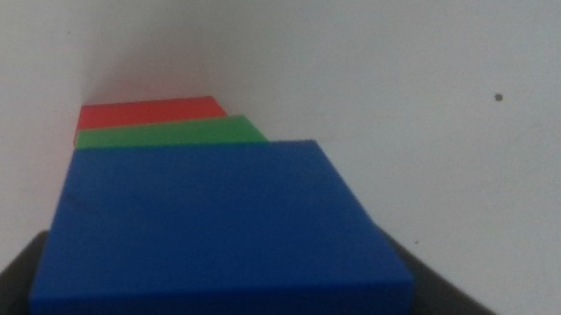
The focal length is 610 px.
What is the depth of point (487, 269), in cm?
28.1
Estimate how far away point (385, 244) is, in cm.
10.7
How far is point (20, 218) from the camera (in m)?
0.239
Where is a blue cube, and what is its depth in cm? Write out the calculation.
Position in the image: (219, 241)
Edge pixels: (45, 251), (392, 251)
Span in the image = 392 - 45 = 347 px
Physical span ≈ 5.8 cm
Depth = focal length * physical span / span in the image = 610 * 5.8 / 347 = 10.2 cm
